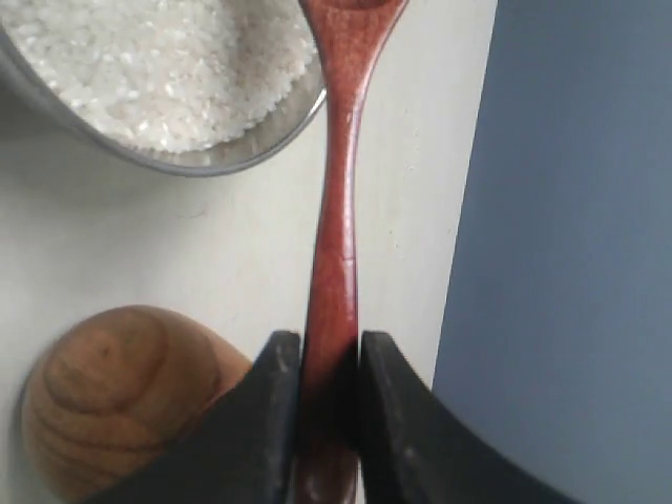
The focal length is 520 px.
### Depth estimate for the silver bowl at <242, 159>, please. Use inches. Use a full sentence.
The silver bowl at <242, 159> lies at roughly 6.5 in from the camera.

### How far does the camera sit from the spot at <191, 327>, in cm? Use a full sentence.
The camera is separated from the spot at <191, 327> by 19.7 cm.

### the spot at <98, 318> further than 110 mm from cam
Yes

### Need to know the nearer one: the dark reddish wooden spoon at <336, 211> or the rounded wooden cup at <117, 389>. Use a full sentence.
Between the dark reddish wooden spoon at <336, 211> and the rounded wooden cup at <117, 389>, the one that comes first in depth is the dark reddish wooden spoon.

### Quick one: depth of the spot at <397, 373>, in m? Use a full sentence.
The z-distance from the camera to the spot at <397, 373> is 0.095 m.

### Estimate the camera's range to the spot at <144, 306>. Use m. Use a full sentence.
Measured from the camera, the spot at <144, 306> is 0.210 m away.

